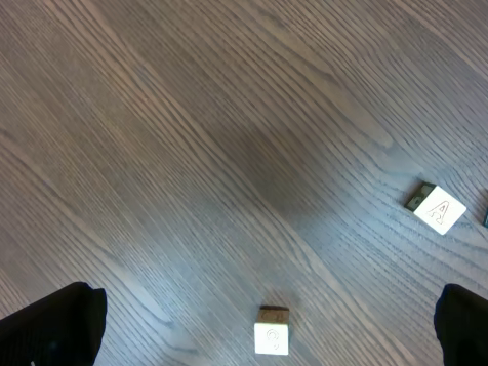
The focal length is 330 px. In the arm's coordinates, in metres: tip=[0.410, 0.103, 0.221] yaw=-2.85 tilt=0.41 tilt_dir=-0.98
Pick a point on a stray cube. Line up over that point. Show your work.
Stray cube: pixel (272, 330)
Going straight down, the gripper lands at: (286, 205)
Offset right in the image ≈ -0.011 m
Offset up in the image ≈ -0.112 m
Image right, in the arm's axes = (cos(yaw), sin(yaw)) = (cos(-2.85), sin(-2.85)) = (-0.958, -0.287)
Image up, in the arm's axes = (-sin(yaw), cos(yaw)) = (0.287, -0.958)
Move = offset right * image right + offset up * image up = -0.011 * (-0.958, -0.287) + (-0.112) * (0.287, -0.958) = (-0.022, 0.110) m
New position = tip + move = (0.410, 0.103) + (-0.022, 0.110) = (0.388, 0.213) m
Length of the move = sqrt((-0.022)^2 + 0.110^2) = 0.112 m
Already lined up (within 0.02 m)? 0.112 >= 0.02, so no
